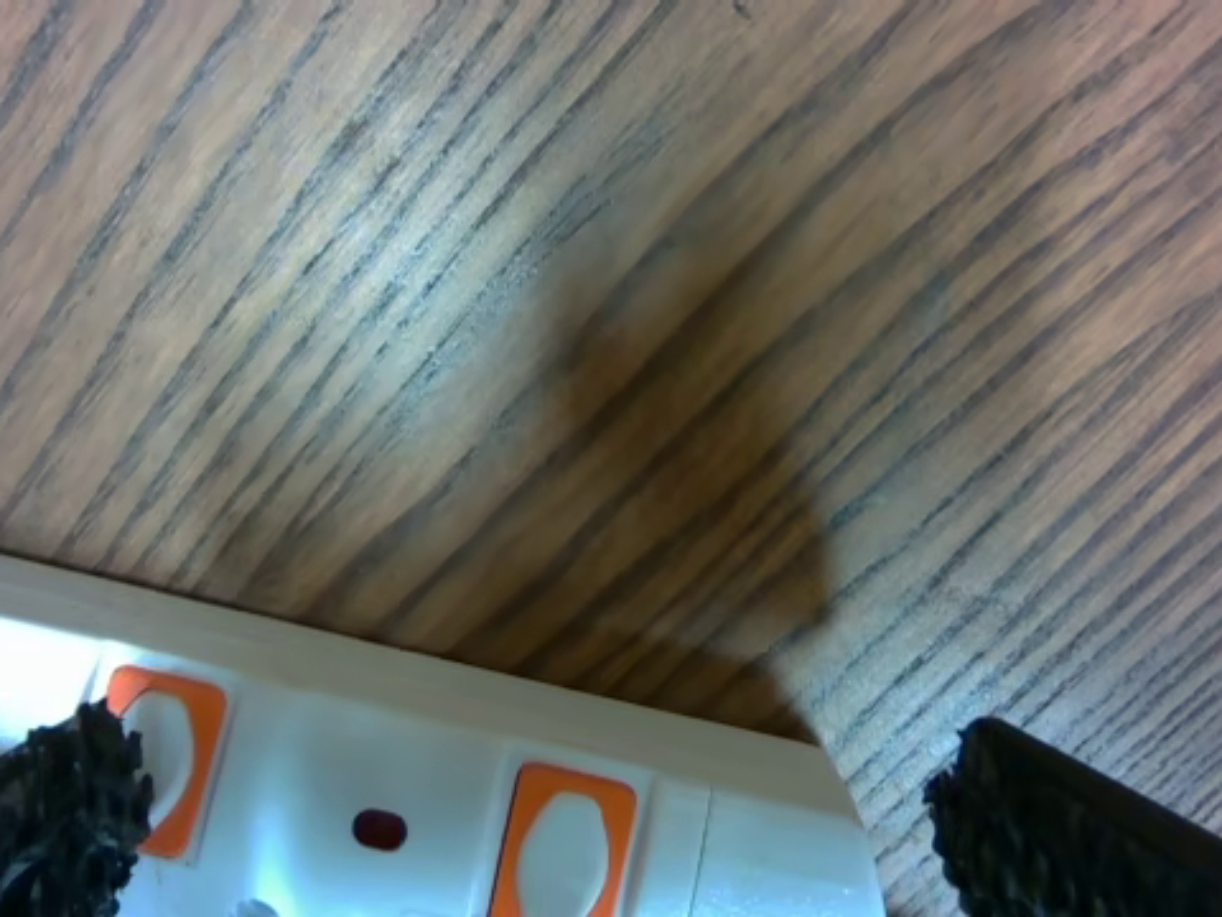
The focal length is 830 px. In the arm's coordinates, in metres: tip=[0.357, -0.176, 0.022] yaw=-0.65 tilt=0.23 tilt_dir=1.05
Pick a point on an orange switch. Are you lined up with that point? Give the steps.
Orange switch: pixel (566, 852)
Where the gripper would land: (557, 696)
Gap right in the image ≈ 0.001 m
Gap up in the image ≈ -0.015 m
Image right, in the arm's axes = (cos(yaw), sin(yaw)) = (cos(-0.65), sin(-0.65)) = (0.796, -0.605)
Image up, in the arm's axes = (-sin(yaw), cos(yaw)) = (0.605, 0.796)
Move = gap right × image right + gap up × image up = 0.001 × (0.796, -0.605) + (-0.015) × (0.605, 0.796) = (-0.008, -0.013) m
Target = tip + move = (0.357, -0.176) + (-0.008, -0.013) = (0.349, -0.189) m
Length of the move = √((-0.008)² + (-0.013)²) = 0.015 m
Lined up (within 0.02 m)? 0.015 < 0.02, so yes
